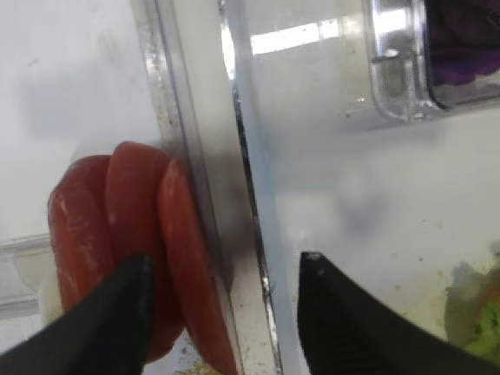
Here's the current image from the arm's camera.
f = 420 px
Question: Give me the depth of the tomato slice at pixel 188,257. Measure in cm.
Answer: 13.6

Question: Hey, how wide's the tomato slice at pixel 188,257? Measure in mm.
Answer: 12

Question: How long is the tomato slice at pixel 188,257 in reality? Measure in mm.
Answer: 70

